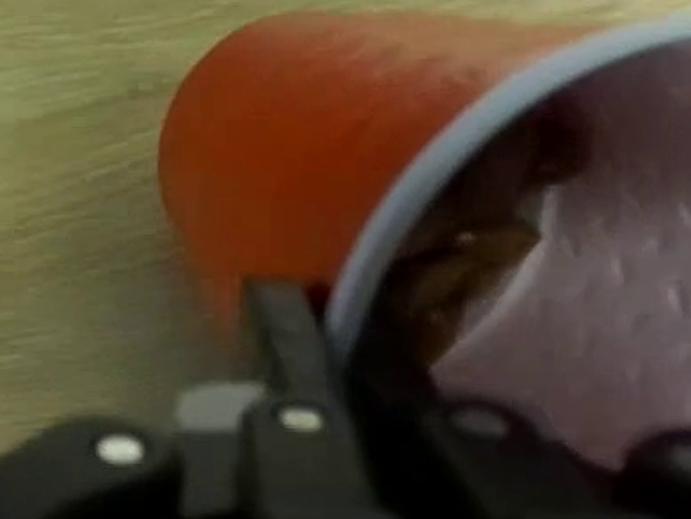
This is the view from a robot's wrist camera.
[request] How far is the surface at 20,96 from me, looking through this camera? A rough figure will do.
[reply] I'd estimate 13 inches.
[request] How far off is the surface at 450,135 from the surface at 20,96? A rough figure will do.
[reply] Roughly 8 inches.
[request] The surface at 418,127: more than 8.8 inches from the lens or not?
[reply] nope
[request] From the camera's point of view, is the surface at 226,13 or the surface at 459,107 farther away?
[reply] The surface at 226,13 is deeper.
